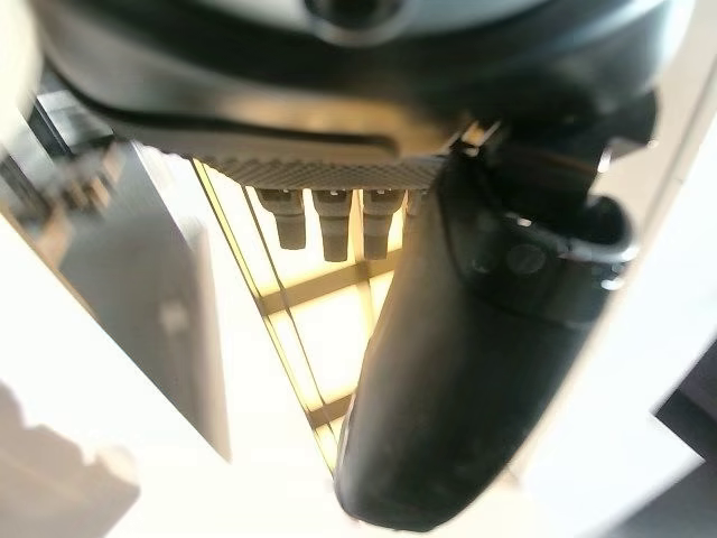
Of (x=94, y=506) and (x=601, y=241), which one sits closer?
(x=601, y=241)

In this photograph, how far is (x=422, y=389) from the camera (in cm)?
6.5

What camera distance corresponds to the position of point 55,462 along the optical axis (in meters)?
0.100

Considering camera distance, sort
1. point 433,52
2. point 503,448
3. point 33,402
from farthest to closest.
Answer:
point 33,402 → point 503,448 → point 433,52

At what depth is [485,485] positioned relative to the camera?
7.5 cm

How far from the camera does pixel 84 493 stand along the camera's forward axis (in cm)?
10.8

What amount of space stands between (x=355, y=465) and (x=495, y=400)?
0.144 ft

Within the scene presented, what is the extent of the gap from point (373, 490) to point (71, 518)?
97 mm

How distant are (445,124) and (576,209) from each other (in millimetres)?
24

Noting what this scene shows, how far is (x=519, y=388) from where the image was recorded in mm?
60

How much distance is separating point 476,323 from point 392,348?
0.019 m

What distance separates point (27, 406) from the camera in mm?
94

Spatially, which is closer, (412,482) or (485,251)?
(485,251)

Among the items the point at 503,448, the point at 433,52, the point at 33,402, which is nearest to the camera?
the point at 433,52

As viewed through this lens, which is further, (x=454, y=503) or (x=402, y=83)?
(x=454, y=503)

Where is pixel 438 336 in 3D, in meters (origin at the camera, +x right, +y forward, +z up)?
(0.011, 0.060, -0.009)

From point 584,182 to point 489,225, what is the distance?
0.016 m

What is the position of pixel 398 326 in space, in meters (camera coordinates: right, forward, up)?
(0.005, 0.067, -0.008)

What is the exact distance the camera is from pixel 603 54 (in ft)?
0.143

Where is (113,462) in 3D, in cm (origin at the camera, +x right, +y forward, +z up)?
(-9.3, 12.3, -6.3)

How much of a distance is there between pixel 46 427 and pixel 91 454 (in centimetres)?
2.1

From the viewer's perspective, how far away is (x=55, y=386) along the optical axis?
10.3 cm

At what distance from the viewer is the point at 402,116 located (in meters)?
0.052
